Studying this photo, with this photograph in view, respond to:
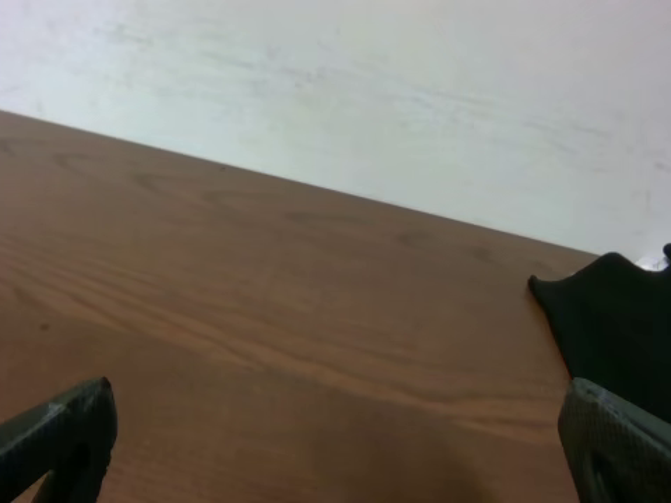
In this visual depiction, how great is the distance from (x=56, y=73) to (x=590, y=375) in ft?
2.404

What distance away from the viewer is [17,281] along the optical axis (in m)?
0.358

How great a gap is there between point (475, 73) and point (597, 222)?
24.8 cm

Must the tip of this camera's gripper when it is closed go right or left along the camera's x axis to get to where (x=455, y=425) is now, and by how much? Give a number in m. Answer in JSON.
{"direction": "right", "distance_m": 0.083}

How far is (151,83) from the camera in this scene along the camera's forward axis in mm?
600

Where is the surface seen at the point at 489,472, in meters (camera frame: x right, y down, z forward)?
(0.098, 0.140, 0.286)

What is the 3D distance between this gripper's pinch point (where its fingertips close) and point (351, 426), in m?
0.219

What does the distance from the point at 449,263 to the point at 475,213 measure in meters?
0.126

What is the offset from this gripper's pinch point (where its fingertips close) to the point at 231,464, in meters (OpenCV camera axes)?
(-0.060, 0.088, 0.166)

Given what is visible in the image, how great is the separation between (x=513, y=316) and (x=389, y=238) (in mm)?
164

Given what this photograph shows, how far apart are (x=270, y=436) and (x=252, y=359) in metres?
0.066

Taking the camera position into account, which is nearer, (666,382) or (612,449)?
(612,449)

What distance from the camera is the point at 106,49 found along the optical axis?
1.935 ft

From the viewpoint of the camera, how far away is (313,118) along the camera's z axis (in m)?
0.581

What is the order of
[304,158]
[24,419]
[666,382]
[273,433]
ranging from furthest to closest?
[304,158] > [666,382] > [273,433] > [24,419]

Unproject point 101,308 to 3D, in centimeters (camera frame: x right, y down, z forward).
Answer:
(-18.2, 4.4, 35.1)

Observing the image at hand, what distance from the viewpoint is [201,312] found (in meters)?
0.368

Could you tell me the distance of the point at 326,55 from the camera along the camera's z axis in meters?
0.543

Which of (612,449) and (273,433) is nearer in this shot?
(612,449)

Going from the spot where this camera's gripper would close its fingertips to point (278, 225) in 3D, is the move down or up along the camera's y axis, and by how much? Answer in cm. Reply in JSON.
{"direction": "up", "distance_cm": 6.4}

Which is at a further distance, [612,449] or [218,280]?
[218,280]

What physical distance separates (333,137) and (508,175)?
0.744 ft

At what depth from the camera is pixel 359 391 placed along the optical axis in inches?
12.82

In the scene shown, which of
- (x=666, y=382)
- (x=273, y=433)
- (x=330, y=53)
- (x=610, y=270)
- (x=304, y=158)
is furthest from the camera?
(x=304, y=158)

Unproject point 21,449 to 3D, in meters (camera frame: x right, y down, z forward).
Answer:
(-0.048, 0.030, 0.069)

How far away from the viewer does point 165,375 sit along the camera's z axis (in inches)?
12.11

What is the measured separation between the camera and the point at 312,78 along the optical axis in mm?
558
